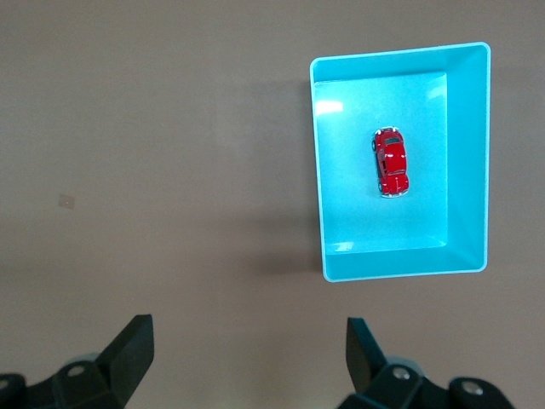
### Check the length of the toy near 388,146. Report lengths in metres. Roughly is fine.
0.11 metres

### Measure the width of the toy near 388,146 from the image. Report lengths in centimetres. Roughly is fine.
5 centimetres

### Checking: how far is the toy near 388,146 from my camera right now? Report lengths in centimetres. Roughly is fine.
52 centimetres

